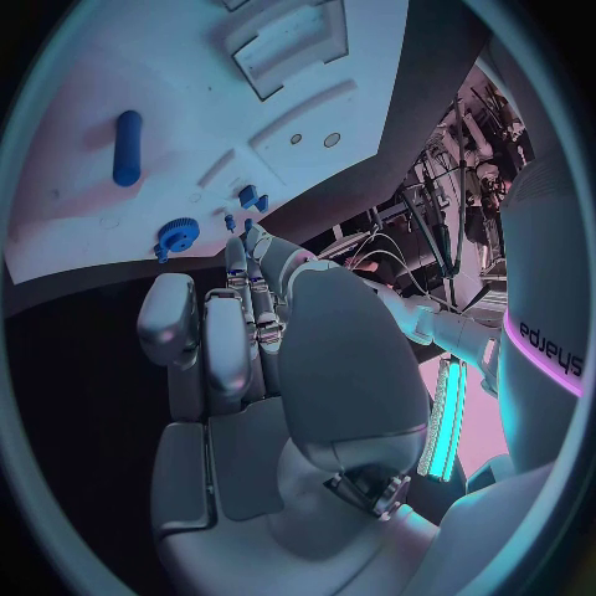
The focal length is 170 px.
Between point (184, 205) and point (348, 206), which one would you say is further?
point (348, 206)

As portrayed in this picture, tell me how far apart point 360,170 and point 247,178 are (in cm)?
23.7

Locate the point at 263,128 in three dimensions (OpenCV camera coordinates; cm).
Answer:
(-2.8, -12.8, 12.6)

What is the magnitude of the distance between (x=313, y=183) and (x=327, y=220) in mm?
292

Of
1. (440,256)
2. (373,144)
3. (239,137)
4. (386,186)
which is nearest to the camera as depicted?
(239,137)

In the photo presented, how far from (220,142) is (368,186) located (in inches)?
15.36

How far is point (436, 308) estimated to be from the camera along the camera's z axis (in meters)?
0.372

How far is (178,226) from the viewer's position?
18.1cm

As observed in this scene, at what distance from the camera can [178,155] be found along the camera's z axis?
0.346ft

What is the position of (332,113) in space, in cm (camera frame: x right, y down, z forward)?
(4.0, -15.0, 12.8)

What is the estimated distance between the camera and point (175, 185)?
0.133 m

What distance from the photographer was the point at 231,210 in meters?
0.235

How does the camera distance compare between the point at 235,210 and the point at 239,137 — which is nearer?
the point at 239,137

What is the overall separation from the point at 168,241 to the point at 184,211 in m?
0.046

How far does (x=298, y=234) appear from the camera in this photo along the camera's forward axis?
55.3 centimetres

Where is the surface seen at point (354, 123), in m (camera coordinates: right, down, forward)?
(0.074, -0.167, 0.151)

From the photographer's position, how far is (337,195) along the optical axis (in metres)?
0.369

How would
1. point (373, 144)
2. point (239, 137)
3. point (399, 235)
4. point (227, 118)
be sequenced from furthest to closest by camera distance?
point (399, 235), point (373, 144), point (239, 137), point (227, 118)

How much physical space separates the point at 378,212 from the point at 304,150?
1279 mm

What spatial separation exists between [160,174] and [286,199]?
20.9 centimetres

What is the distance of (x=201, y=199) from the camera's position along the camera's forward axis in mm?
177

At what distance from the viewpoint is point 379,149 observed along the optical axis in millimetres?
225

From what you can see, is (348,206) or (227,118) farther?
(348,206)
